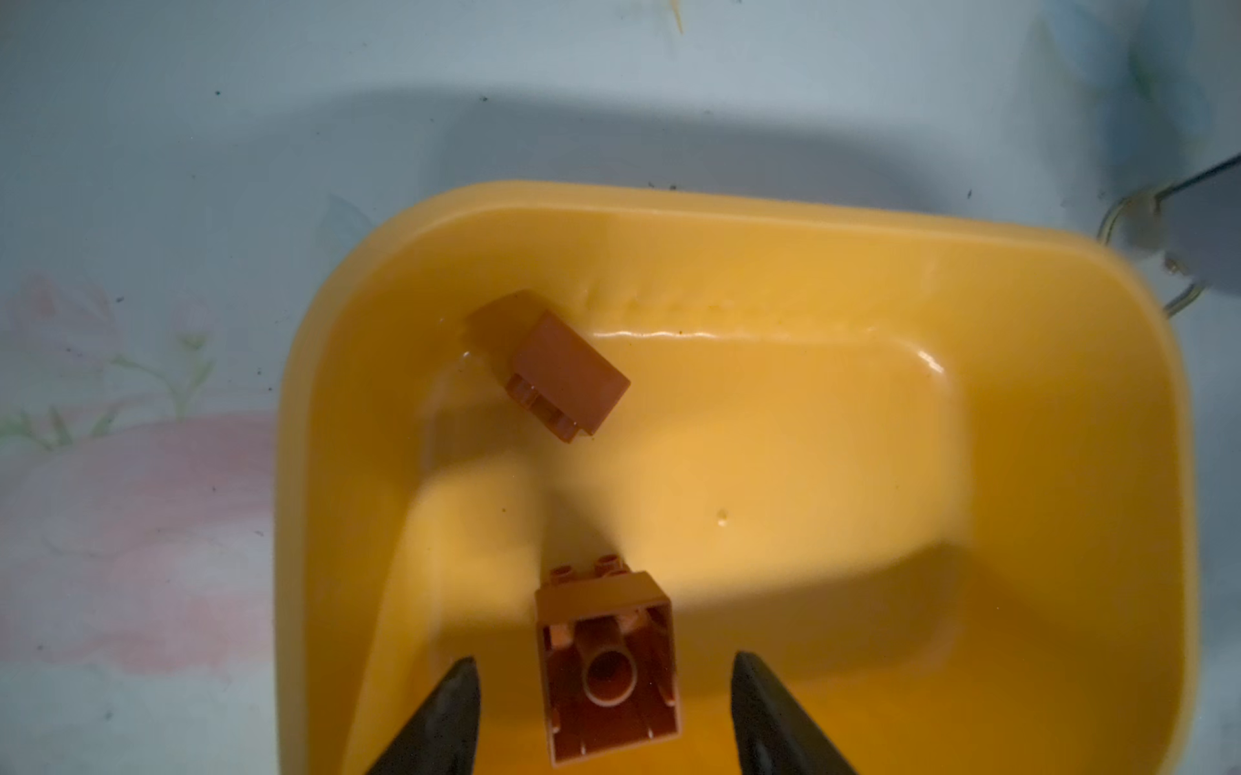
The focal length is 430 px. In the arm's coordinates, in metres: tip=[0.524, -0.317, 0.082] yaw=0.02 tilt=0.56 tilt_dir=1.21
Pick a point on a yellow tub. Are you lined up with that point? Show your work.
Yellow tub: pixel (1006, 282)
Where the gripper would land: (585, 612)
Gap right in the picture ≈ 0.125 m
Gap up in the picture ≈ 0.089 m
Picture right, in the arm's axes = (cos(yaw), sin(yaw)) = (cos(0.02), sin(0.02)) = (1.000, 0.020)
Picture up, in the arm's axes = (-sin(yaw), cos(yaw)) = (-0.020, 1.000)
Move = gap right · picture right + gap up · picture up = 0.125 · (1.000, 0.020) + 0.089 · (-0.020, 1.000) = (0.123, 0.091) m
Target = tip + move = (0.524, -0.317) + (0.123, 0.091) = (0.647, -0.226) m
Distance to move = √(0.123² + 0.091²) = 0.153 m
Lined up (within 0.02 m)? 0.153 ≥ 0.02, so no
